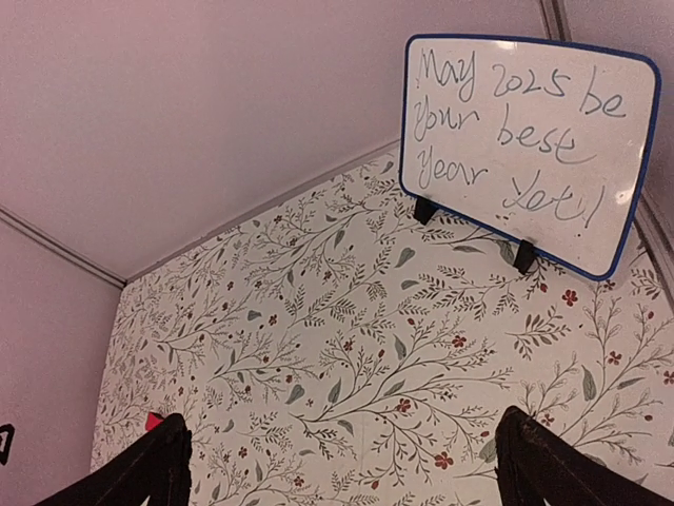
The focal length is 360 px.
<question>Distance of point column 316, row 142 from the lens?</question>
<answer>around 58.4 cm</answer>
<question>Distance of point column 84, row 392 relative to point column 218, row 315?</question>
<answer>around 54.6 cm</answer>
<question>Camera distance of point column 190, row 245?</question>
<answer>around 78.5 cm</answer>
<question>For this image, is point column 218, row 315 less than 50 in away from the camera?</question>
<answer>yes</answer>
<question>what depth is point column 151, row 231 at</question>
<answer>around 76.0 cm</answer>
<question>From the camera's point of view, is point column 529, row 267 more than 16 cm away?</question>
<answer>yes</answer>
